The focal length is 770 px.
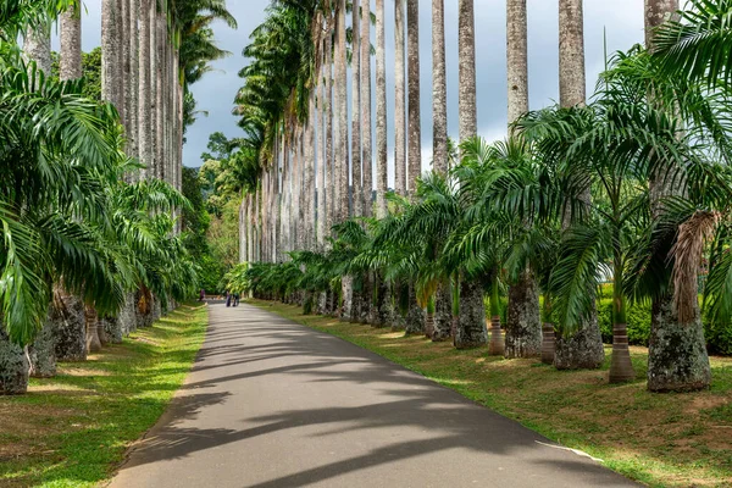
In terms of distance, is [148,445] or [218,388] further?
[218,388]

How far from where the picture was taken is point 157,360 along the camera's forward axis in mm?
20234

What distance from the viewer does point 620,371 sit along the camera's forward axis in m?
12.2

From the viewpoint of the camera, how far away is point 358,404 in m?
11.4

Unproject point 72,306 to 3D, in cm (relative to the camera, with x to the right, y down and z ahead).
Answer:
(-668, 143, 1752)

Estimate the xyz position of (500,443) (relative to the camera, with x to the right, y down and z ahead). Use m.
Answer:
(1.50, 2.22, 8.58)

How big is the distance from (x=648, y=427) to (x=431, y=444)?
2992mm

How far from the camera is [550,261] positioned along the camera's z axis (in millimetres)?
14461

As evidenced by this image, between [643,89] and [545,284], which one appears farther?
[545,284]

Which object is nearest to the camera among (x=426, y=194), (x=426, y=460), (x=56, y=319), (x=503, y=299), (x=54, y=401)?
(x=426, y=460)

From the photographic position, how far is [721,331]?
15930 mm

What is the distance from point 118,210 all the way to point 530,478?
13.9m

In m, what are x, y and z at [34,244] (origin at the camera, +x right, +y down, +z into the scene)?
(-3.67, 0.01, 8.52)

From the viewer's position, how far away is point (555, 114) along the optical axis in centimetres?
1216

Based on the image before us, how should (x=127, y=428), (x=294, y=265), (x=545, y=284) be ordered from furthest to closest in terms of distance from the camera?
(x=294, y=265) > (x=545, y=284) > (x=127, y=428)

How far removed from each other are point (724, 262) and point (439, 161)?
15802 millimetres

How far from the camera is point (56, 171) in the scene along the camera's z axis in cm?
902

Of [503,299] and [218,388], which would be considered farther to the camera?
[503,299]

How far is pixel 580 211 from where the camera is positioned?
1256cm

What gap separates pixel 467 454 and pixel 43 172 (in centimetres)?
556

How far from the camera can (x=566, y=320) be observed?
1123 centimetres

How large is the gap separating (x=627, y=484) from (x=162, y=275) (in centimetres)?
1678

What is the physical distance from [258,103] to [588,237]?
185 ft
